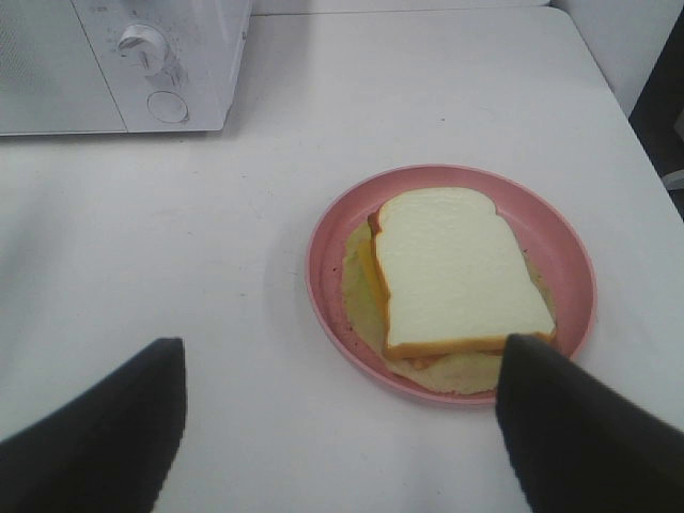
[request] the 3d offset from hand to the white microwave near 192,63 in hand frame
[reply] 12.0 centimeters to the left, 4.6 centimeters up, 38.6 centimeters forward
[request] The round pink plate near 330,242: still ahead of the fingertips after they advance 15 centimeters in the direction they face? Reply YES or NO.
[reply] YES
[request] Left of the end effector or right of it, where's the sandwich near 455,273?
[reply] right
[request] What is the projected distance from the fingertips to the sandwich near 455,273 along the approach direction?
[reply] approx. 22.5 centimeters
